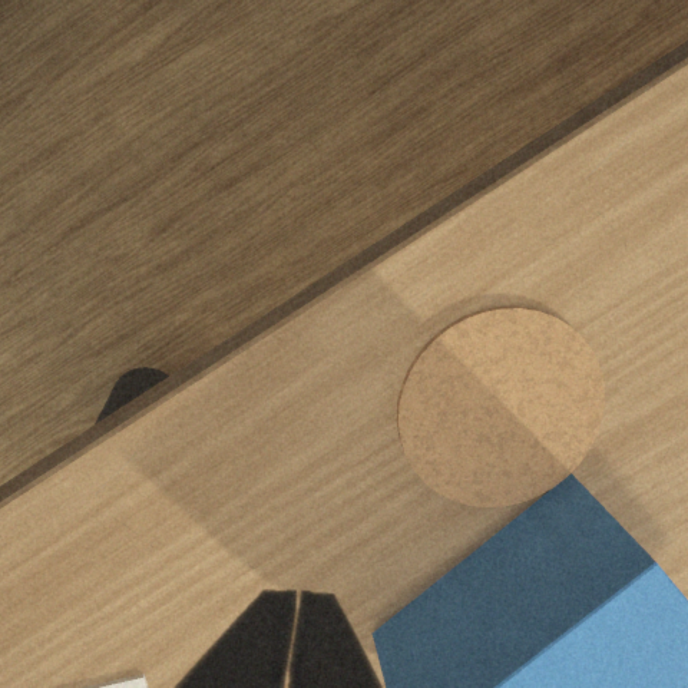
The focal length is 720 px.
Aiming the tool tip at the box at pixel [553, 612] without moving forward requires 8.6 centimeters right and 8.6 centimeters down.
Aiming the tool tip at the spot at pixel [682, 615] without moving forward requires 13.3 centimeters right and 8.3 centimeters down.
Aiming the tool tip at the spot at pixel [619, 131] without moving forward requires 11.4 centimeters right and 9.6 centimeters up.
